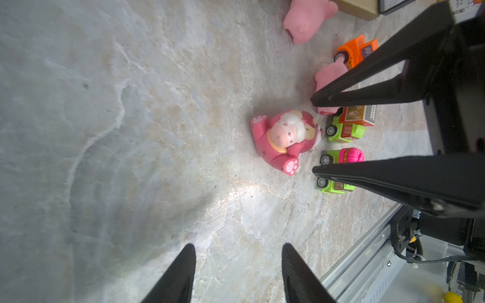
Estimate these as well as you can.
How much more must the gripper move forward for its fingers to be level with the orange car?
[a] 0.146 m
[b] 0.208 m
a
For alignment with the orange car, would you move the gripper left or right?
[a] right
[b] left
a
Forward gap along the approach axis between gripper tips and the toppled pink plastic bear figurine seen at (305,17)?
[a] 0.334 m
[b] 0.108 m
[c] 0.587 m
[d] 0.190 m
b
